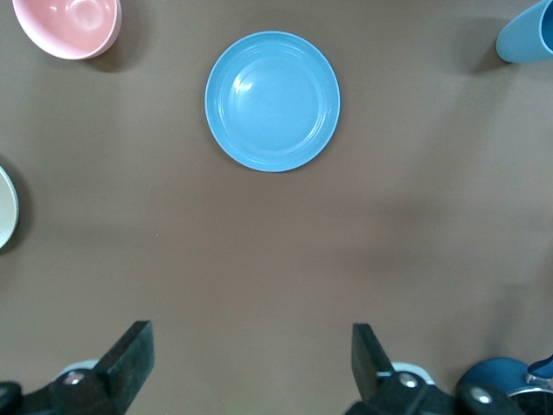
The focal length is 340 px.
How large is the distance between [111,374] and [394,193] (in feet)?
1.67

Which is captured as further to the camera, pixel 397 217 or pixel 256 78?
pixel 397 217

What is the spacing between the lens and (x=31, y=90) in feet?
1.71

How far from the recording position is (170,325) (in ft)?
2.01

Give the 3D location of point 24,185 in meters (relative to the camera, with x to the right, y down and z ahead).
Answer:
(-0.417, -0.036, 0.557)

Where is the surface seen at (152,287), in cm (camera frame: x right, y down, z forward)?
(-21.9, 14.1, 59.7)

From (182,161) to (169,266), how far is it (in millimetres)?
184

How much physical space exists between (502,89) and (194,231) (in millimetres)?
536

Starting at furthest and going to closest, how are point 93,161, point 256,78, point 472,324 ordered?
point 472,324, point 93,161, point 256,78

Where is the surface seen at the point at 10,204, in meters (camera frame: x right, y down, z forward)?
(-0.427, -0.006, 0.541)

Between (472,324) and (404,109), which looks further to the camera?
(472,324)

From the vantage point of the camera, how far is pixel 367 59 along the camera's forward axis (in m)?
0.50

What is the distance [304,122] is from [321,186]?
0.345ft

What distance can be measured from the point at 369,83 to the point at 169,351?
583mm

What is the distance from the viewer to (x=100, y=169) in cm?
54.8

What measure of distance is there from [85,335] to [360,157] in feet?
1.93

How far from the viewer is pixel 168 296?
601 mm

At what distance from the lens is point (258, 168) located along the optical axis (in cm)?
53.1

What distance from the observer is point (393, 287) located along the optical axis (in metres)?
0.59

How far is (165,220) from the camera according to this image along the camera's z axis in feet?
1.86

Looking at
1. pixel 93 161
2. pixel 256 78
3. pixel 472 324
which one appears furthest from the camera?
pixel 472 324

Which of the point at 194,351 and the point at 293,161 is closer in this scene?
the point at 293,161

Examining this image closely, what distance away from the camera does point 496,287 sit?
58.7cm
